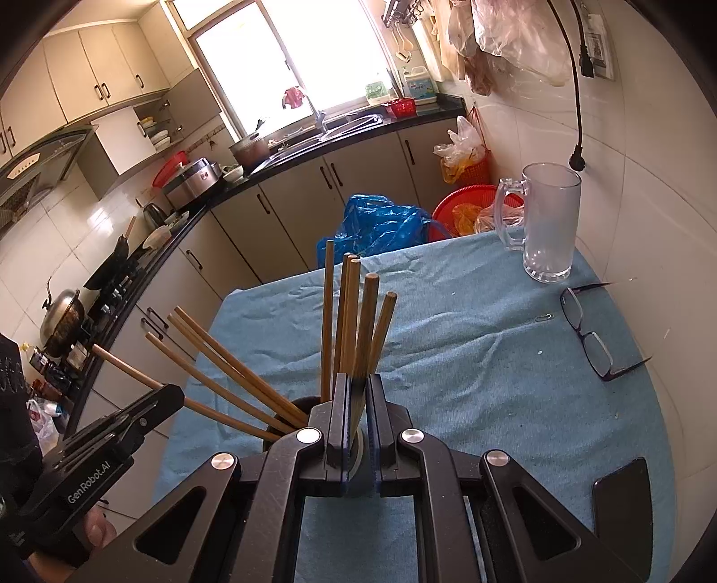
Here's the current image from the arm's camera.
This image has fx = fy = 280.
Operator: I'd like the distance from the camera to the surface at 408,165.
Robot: About 1155 millimetres.
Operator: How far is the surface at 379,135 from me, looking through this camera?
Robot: About 1063 millimetres.
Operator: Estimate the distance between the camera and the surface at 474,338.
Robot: About 310 millimetres.
